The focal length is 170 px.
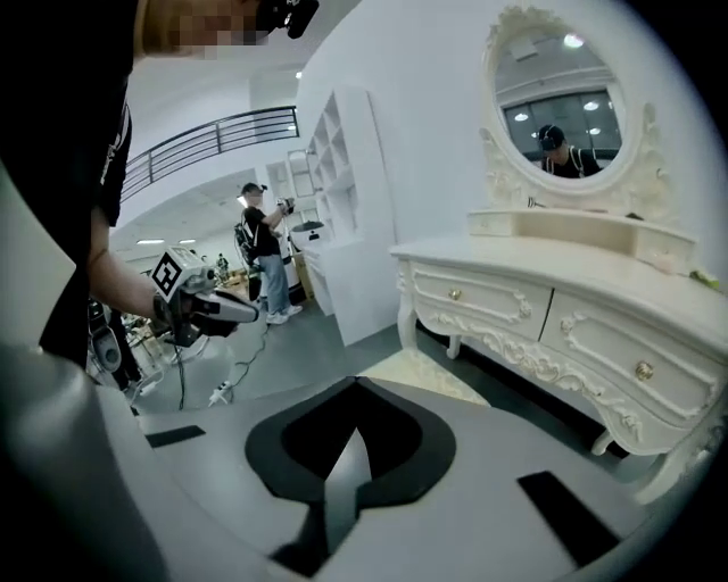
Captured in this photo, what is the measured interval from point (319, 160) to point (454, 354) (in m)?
2.005

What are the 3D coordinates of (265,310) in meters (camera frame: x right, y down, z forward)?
(-1.418, 0.249, 2.313)

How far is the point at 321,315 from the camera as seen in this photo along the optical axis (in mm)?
1897

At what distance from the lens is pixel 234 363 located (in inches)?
51.68

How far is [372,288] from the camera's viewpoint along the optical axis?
4.231 feet

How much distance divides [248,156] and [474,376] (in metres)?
4.253

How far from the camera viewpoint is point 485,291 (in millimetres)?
328

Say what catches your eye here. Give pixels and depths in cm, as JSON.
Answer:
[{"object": "stool", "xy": [415, 370], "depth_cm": 49.2}]

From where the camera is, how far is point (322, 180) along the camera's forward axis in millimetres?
1618

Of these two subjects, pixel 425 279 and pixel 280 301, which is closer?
pixel 425 279

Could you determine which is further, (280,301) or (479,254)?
(280,301)

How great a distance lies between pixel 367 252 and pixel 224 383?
1498mm

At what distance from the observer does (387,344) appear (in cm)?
127.0

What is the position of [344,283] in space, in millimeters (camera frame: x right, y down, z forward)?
(-127, -71, 1176)

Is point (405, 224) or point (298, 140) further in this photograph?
point (298, 140)

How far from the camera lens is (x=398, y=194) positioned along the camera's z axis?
103.6 cm

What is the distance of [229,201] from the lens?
298.6 cm

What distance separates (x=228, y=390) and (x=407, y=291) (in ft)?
4.812
